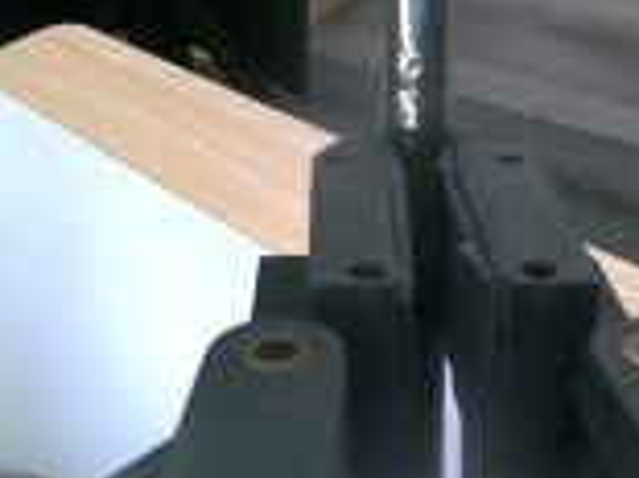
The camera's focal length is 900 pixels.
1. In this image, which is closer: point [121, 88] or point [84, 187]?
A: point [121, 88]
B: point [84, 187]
B
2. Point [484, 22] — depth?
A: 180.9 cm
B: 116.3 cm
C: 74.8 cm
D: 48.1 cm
A
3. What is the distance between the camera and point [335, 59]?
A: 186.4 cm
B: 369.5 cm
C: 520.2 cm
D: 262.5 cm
A
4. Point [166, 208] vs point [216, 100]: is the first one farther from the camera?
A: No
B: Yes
A
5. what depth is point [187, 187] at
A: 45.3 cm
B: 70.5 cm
A
